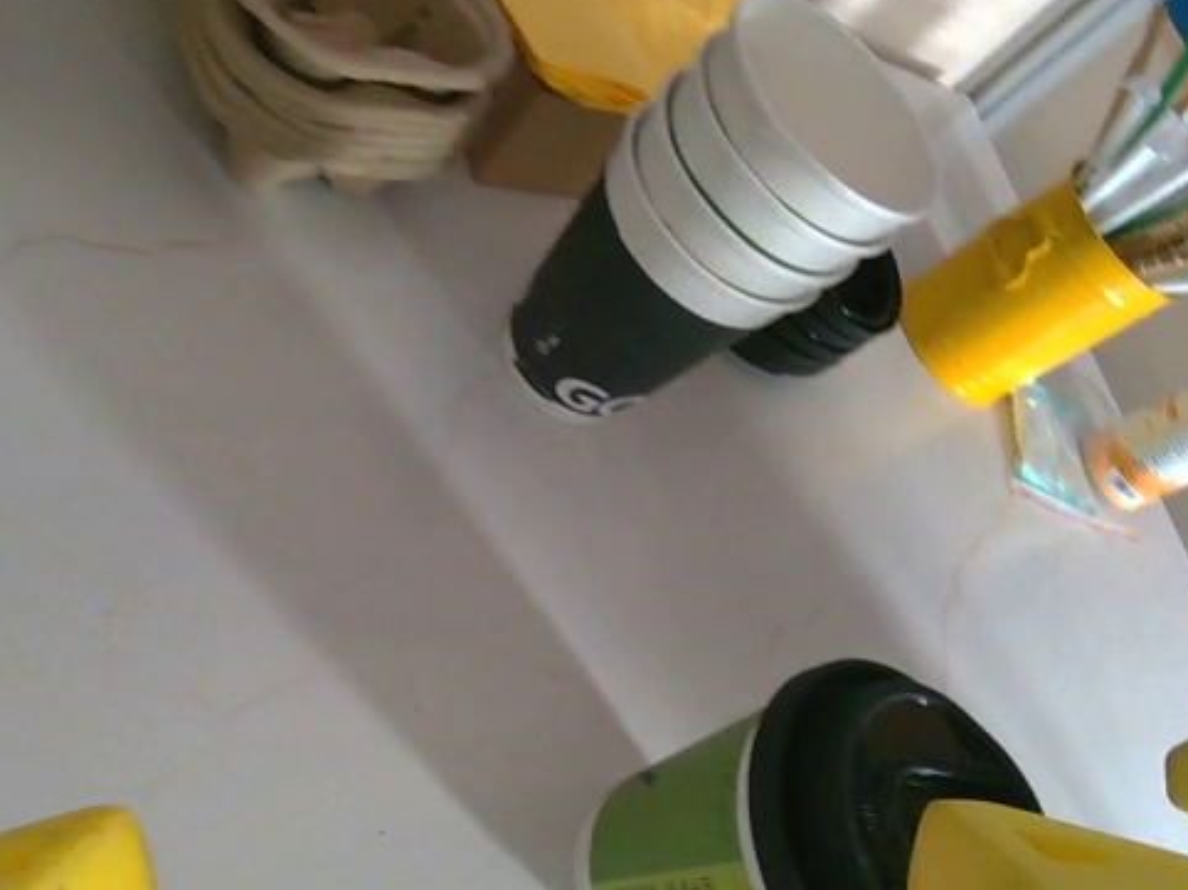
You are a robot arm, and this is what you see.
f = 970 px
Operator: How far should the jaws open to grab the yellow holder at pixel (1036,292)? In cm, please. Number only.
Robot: 11.1
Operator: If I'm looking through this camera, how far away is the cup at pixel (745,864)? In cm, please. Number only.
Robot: 22.7
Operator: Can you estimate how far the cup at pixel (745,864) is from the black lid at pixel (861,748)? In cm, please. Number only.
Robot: 3.9
